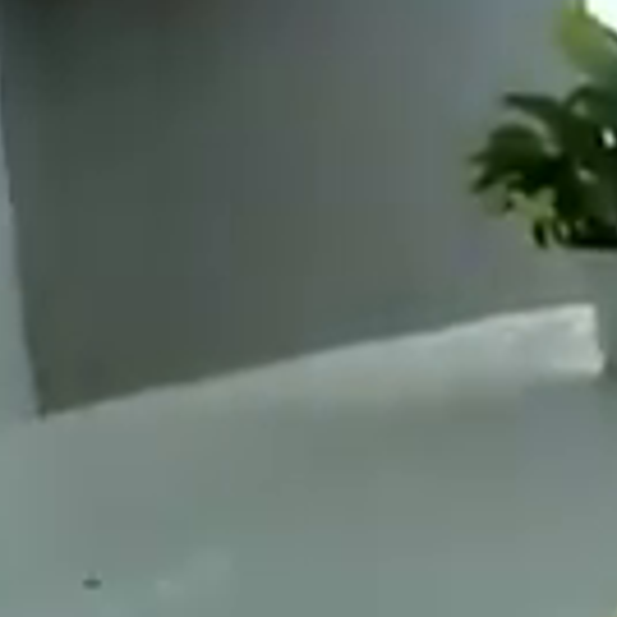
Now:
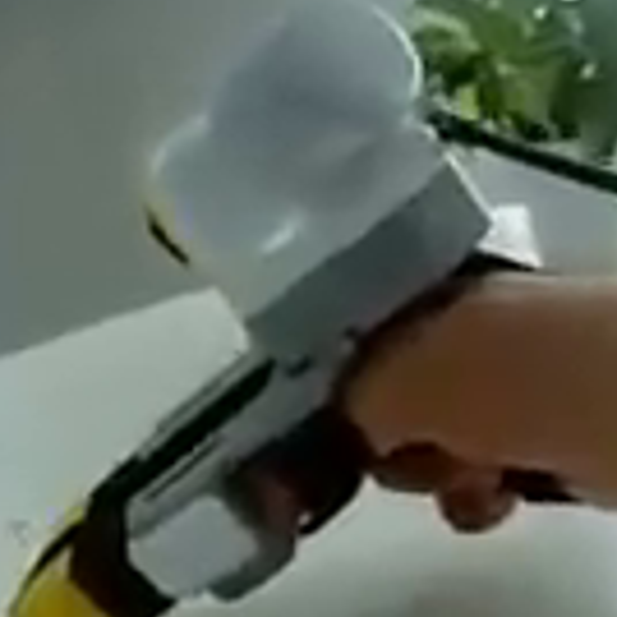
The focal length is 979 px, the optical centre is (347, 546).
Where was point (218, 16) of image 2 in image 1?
[297, 92]
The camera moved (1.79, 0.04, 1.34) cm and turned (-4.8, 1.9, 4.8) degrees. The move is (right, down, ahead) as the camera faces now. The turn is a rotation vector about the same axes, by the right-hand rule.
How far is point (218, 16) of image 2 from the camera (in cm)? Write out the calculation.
Match in image 1: (297, 92)
Lens distortion: too large to triangulate
Estimated depth ~ 243.8 cm
